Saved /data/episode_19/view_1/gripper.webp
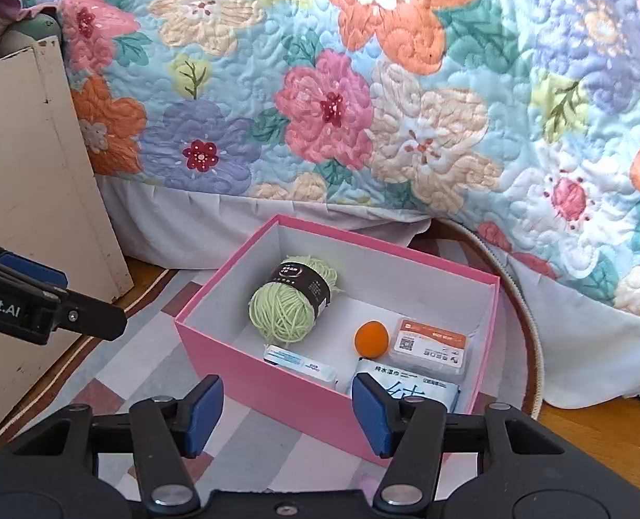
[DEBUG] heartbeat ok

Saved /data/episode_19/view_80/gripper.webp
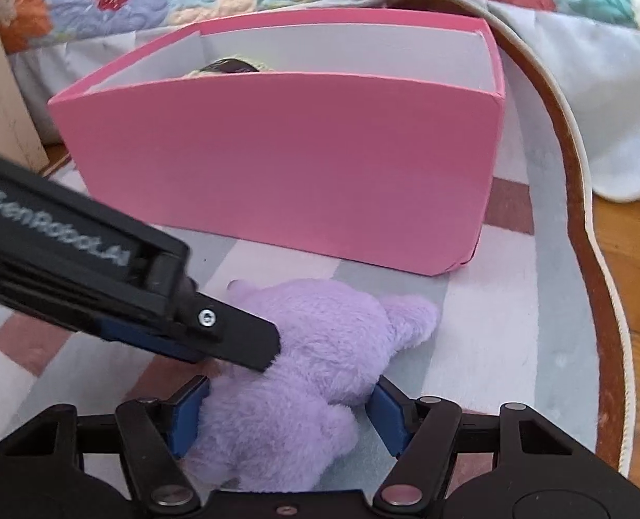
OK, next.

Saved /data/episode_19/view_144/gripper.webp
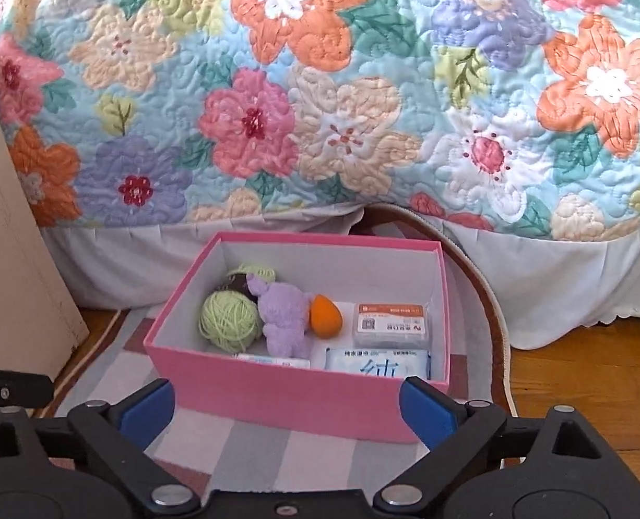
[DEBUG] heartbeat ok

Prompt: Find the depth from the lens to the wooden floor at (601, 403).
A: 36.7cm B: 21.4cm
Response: A: 36.7cm

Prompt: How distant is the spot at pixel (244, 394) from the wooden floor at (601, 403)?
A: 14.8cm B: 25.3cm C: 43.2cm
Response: C: 43.2cm

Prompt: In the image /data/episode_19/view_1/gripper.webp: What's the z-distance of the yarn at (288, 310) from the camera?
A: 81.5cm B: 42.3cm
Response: B: 42.3cm

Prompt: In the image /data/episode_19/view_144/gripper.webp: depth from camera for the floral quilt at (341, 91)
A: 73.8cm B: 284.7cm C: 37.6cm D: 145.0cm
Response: C: 37.6cm

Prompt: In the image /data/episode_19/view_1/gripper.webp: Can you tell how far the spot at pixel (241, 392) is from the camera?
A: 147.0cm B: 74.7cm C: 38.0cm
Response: C: 38.0cm

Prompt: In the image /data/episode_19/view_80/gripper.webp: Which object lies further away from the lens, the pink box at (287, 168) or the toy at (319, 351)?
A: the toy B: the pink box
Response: B: the pink box

